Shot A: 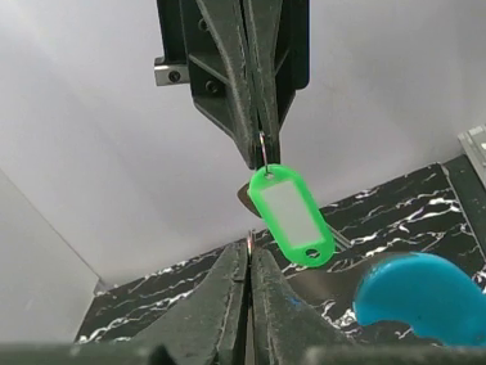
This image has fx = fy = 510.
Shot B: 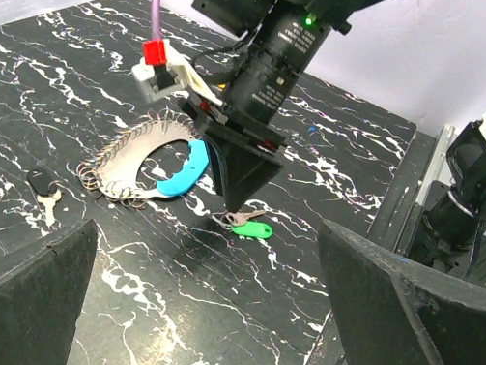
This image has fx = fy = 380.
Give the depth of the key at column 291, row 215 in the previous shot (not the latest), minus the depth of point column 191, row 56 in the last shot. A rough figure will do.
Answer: -52 centimeters
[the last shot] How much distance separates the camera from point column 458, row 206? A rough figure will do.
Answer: 46 centimeters
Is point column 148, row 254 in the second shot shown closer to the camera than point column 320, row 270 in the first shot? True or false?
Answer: True
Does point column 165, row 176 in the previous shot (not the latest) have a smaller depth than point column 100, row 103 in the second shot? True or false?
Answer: False
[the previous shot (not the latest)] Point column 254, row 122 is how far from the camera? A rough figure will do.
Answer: 19 centimeters
